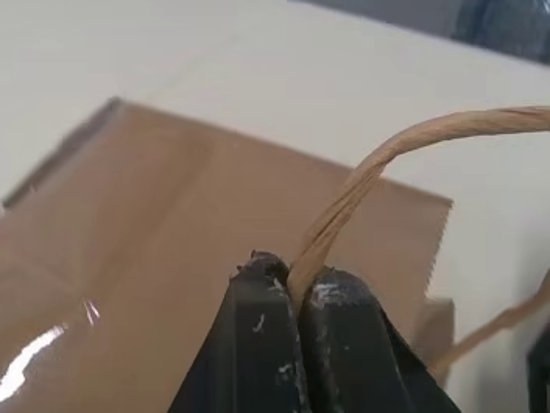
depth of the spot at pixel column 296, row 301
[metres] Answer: About 0.080 metres.
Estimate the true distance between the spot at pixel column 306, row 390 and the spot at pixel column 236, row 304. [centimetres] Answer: About 1.4 centimetres.
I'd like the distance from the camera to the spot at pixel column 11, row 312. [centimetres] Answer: About 25.7 centimetres.
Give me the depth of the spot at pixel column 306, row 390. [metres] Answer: About 0.067 metres.
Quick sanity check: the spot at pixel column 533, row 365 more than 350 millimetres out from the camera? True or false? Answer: False.
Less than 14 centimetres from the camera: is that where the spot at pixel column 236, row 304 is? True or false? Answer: True.
